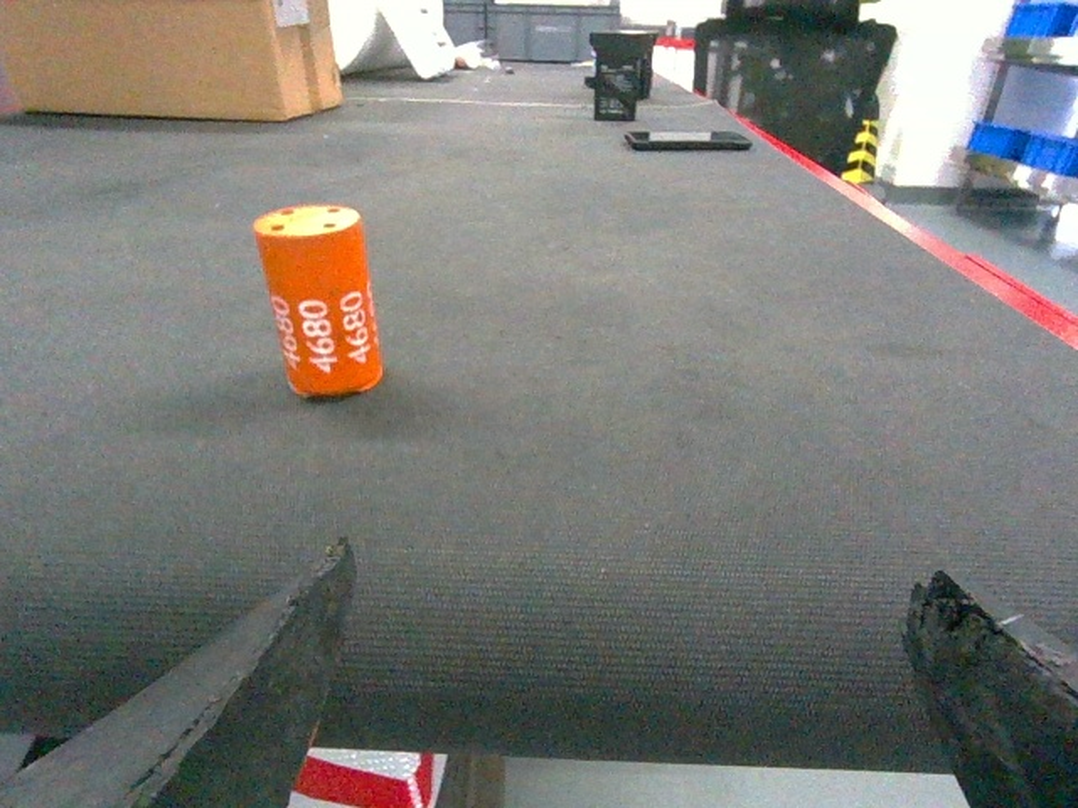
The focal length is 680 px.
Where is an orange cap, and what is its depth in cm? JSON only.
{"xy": [317, 302], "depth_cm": 29.1}
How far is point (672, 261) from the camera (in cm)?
51.4
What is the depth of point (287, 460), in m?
0.28
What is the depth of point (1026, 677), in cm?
7.6
